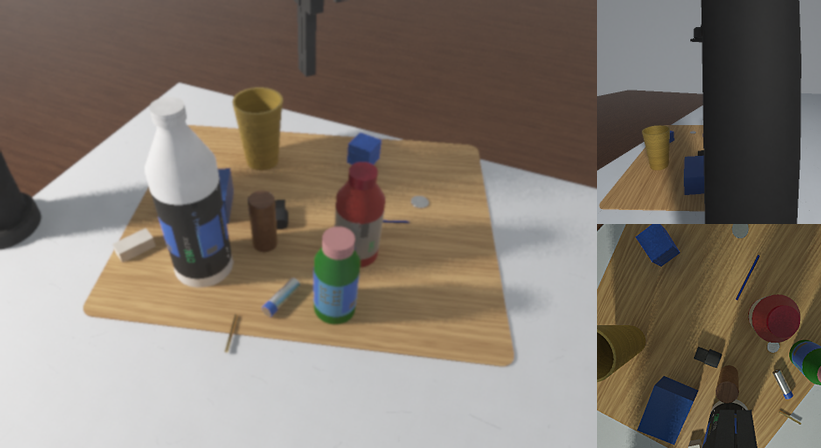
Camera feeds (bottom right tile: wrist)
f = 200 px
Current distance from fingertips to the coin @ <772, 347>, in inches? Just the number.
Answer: 8.9
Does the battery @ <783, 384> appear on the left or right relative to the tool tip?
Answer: right
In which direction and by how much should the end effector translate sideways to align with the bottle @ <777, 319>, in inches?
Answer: 1.5 right
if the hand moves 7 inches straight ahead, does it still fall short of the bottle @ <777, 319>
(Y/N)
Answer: N
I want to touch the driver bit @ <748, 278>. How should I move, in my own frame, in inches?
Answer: 0.7 right, 3.7 up, 8.5 forward
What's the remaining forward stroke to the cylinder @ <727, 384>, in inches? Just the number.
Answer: 5.7
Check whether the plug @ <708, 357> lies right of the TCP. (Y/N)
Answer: N
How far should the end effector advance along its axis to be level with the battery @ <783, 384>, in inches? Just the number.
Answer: 8.0
